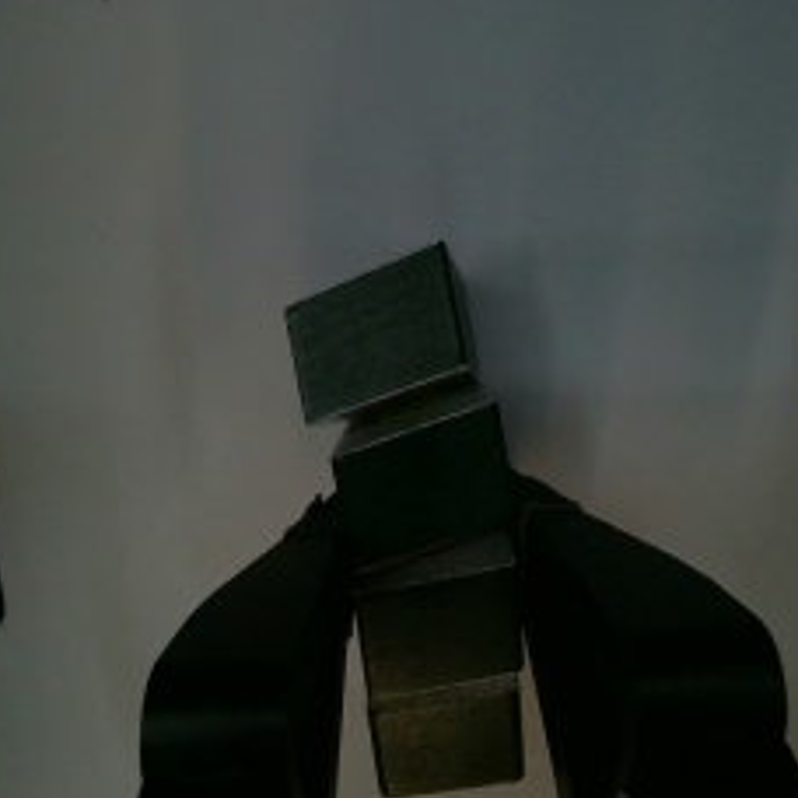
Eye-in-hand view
Q: depth from camera for the sushi roll @ (390, 344)
Roughly is fine. Tell me briefly.
A: About 4 inches.
